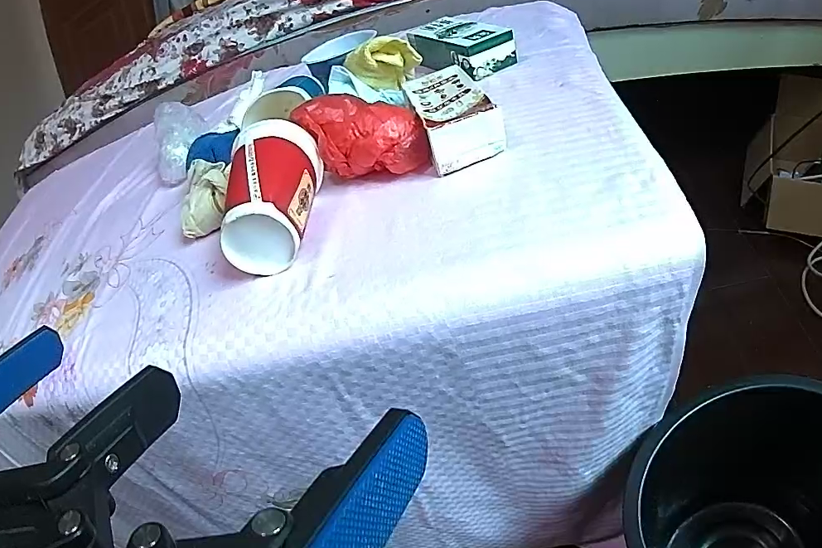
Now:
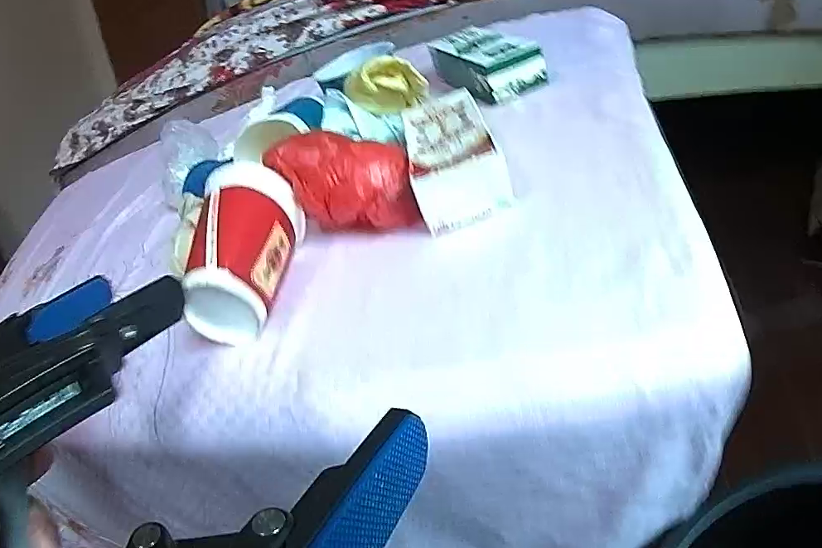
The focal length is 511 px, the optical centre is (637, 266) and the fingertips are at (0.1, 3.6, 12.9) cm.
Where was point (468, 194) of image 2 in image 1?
[472, 142]
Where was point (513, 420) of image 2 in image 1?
[530, 299]
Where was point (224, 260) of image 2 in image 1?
[267, 195]
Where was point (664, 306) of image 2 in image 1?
[641, 213]
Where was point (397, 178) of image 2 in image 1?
[410, 131]
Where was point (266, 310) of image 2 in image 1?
[299, 242]
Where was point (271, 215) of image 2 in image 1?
[302, 162]
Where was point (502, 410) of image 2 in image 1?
[520, 293]
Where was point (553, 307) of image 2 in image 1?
[553, 218]
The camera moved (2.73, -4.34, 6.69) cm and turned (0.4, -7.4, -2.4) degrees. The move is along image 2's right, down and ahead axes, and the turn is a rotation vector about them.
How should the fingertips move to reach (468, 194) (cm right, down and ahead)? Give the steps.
Match in image 1: (472, 142)
Lens distortion: small
With the camera's turn undone = (472, 142) rotated by (-0.4, 7.4, 2.4) degrees = (548, 144)
Parallax in x = 548 - 468 = 80 px
Pixels from centre = 548 - 637 = -89 px
Depth = (focal length * move right - pixels from centre * move ahead) / parallax = (511 * 2.73 - (-89) * 6.69) / 80 = (1395.03 - (-595.41)) / 80 = 1990.44 / 80 = 24.9 cm
Right of the camera ≈ -8.6 cm
Down from the camera ≈ -3.7 cm
From the fingertips = (right, down, depth) - fingertips = (-8.6, -3.7, 24.9) - (0.1, 3.6, 12.9) = (-8.7, -7.3, 12.0) cm
Would closing now pinch that exact spot? no
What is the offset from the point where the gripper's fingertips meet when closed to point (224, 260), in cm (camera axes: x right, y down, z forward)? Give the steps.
Match in image 1: (267, 195)
Lens distortion: too large to triangulate
Depth by eye ≈ 19.0 cm
Right of the camera ≈ -20.2 cm
Down from the camera ≈ -0.3 cm
From the fingertips = (right, down, depth) - fingertips = (-20.2, -0.3, 19.0) - (0.1, 3.6, 12.9) = (-20.3, -3.9, 6.1) cm
Would closing now pinch that exact spot? no
